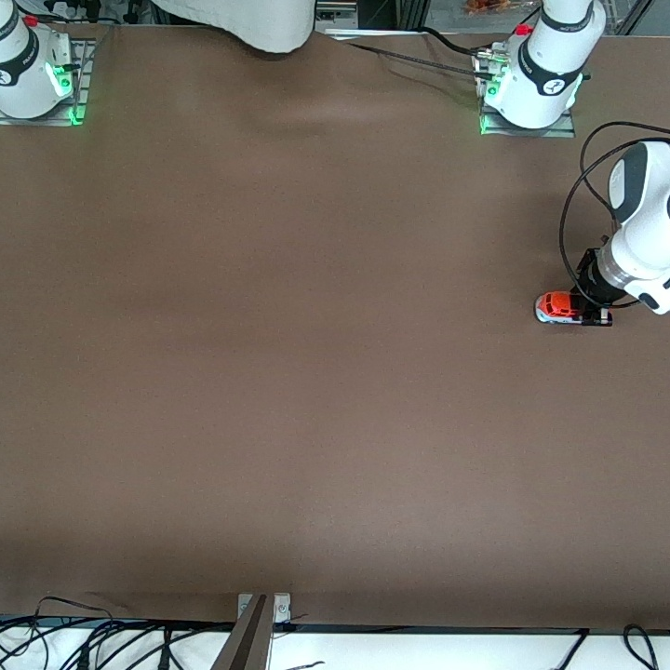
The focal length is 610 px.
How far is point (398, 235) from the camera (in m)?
1.167
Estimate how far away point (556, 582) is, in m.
0.973
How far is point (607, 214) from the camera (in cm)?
118.1
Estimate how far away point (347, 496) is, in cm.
101.8
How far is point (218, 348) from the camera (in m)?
1.096
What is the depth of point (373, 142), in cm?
123.4
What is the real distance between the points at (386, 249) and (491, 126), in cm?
37.0
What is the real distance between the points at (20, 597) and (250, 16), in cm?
113.7
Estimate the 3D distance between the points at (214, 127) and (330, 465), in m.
0.711
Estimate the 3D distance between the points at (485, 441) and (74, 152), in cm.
96.2
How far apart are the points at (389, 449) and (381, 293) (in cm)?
28.7
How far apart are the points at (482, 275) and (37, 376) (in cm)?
83.6
